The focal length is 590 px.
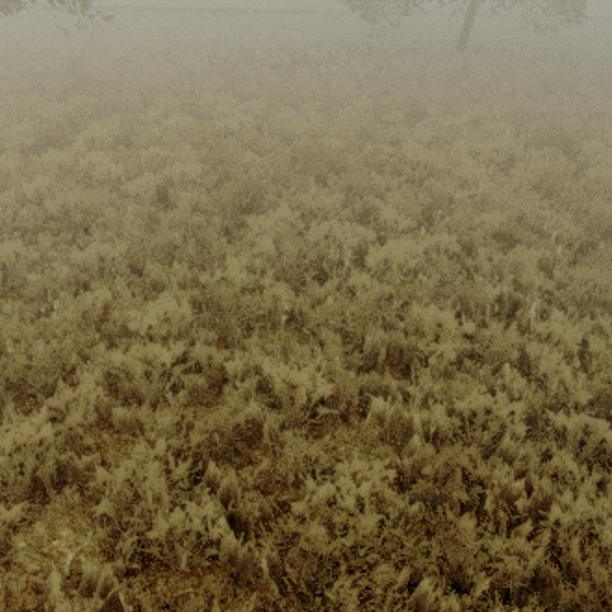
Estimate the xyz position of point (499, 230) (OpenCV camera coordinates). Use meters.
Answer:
(2.78, -1.14, 8.79)

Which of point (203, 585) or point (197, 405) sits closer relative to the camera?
point (203, 585)

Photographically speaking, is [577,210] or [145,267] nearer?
[145,267]

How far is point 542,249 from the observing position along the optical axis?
7727mm

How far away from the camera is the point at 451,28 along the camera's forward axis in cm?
3469

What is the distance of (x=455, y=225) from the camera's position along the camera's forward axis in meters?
8.28

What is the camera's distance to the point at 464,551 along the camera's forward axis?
4.08 m

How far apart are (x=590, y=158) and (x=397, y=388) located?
8880mm

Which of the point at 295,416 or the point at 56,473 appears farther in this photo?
the point at 295,416

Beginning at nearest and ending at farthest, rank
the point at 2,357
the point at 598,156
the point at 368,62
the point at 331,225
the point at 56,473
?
1. the point at 56,473
2. the point at 2,357
3. the point at 331,225
4. the point at 598,156
5. the point at 368,62

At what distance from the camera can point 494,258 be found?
763cm

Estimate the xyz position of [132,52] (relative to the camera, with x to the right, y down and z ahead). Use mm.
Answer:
(-6082, -8888, 19465)

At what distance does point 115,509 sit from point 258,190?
6031 mm

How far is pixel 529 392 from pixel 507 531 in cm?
137

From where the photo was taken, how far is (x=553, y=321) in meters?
6.34

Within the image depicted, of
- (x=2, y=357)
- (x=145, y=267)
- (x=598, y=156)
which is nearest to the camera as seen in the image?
(x=2, y=357)

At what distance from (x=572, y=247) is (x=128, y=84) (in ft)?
36.9

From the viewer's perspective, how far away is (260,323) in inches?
238

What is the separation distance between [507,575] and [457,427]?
1349 mm

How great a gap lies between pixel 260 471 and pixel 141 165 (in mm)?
6538

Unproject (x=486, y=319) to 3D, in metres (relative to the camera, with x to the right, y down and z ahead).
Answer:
(1.92, 0.11, 6.62)

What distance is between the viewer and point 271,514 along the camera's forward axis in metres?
4.31
